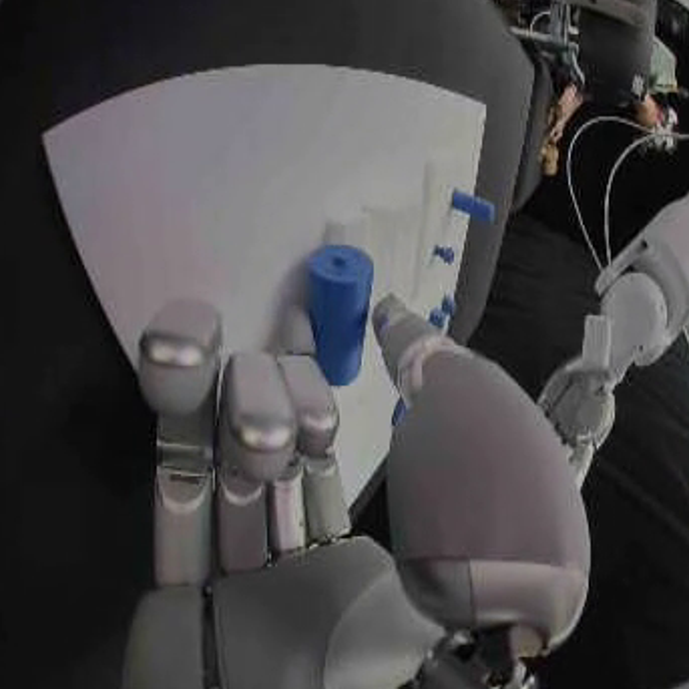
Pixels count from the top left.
Input: In this picture, how far from the camera is the point at <404, 153>?
a. 95 mm
b. 174 mm
c. 318 mm
d. 52 mm
Output: b.
Input: distance from the point at <248, 280> to the point at <529, 268>?
a. 4277 mm
b. 1118 mm
c. 2187 mm
d. 572 mm
Output: c.
Input: Need to know the nearer one: the point at <561, 219> or the point at <378, 127>.
a. the point at <561, 219>
b. the point at <378, 127>
Output: b.
Input: How far away from the viewer does the point at <139, 547> sit?
a. 52 mm
b. 109 mm
Output: b.
